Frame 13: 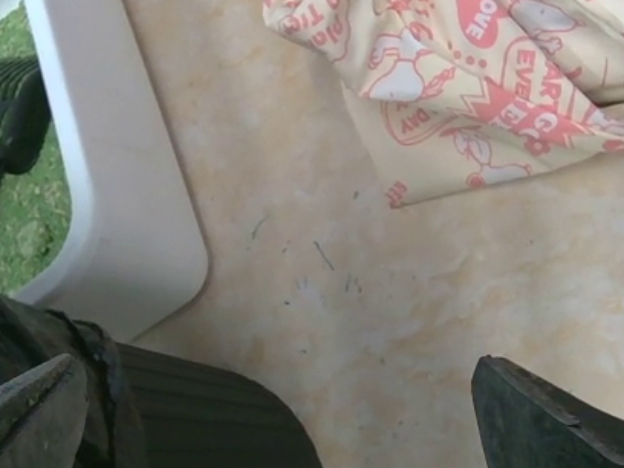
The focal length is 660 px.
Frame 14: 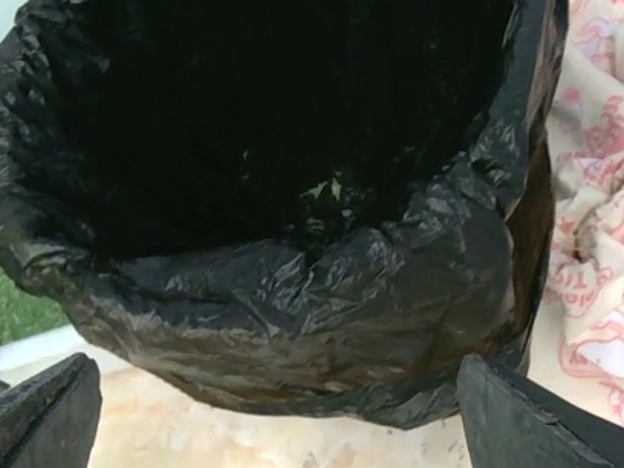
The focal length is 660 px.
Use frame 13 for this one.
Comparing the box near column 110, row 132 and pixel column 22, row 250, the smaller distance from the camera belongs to the box near column 110, row 132.
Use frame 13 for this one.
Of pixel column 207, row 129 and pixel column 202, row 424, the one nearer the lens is pixel column 202, row 424.
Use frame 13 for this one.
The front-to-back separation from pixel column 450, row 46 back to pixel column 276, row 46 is 17.5 cm.
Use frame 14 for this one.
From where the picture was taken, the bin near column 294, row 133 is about 48.1 cm away.
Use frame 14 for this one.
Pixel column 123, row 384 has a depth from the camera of 53.9 cm.
